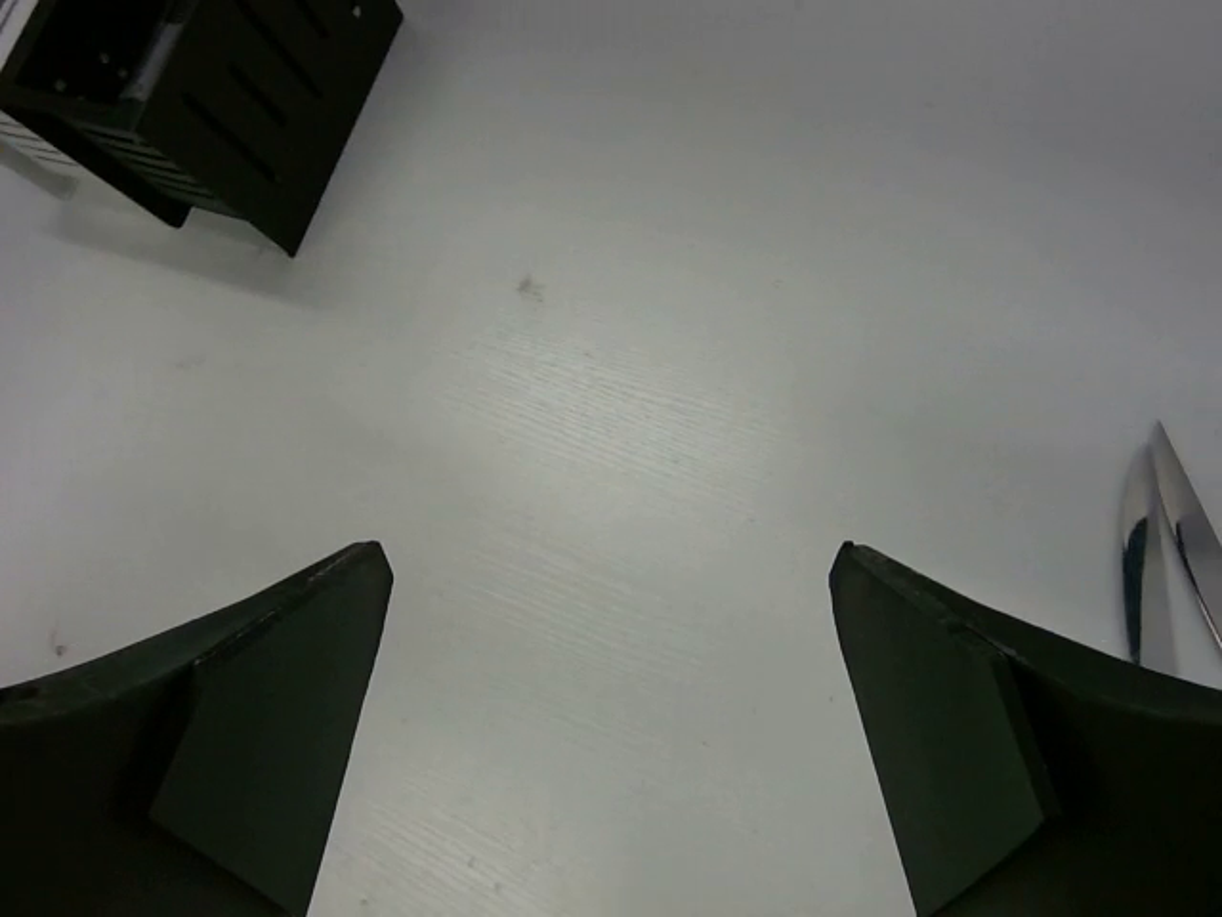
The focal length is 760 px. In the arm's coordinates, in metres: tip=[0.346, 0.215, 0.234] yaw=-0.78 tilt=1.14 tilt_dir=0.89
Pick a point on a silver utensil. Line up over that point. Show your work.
Silver utensil: at (1196, 541)
Spot straight below the gripper: (715, 625)
Error right in the picture ≈ 0.212 m
Error up in the picture ≈ 0.033 m
Picture right, in the arm's axes = (cos(yaw), sin(yaw)) = (cos(-0.78), sin(-0.78)) = (0.711, -0.703)
Picture up, in the arm's axes = (-sin(yaw), cos(yaw)) = (0.703, 0.711)
Move = error right × picture right + error up × picture up = 0.212 × (0.711, -0.703) + 0.033 × (0.703, 0.711) = (0.174, -0.126) m
Goal = tip + move = (0.346, 0.215) + (0.174, -0.126) = (0.520, 0.089) m
Length of the move = √(0.174² + (-0.126)²) = 0.215 m
Lined up to begin with (within 0.02 m)? 0.215 ≥ 0.02, so no
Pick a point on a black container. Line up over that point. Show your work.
Black container: at (212, 98)
Spot straight below the gripper: (715, 625)
Error right in the picture ≈ -0.244 m
Error up in the picture ≈ 0.268 m
Picture right, in the arm's axes = (cos(yaw), sin(yaw)) = (cos(-0.78), sin(-0.78)) = (0.711, -0.703)
Picture up, in the arm's axes = (-sin(yaw), cos(yaw)) = (0.703, 0.711)
Move = error right × picture right + error up × picture up = -0.244 × (0.711, -0.703) + 0.268 × (0.703, 0.711) = (0.015, 0.362) m
Goal = tip + move = (0.346, 0.215) + (0.015, 0.362) = (0.361, 0.577) m
Length of the move = √(0.015² + 0.362²) = 0.362 m
Lined up to begin with (within 0.02 m)? 0.362 ≥ 0.02, so no
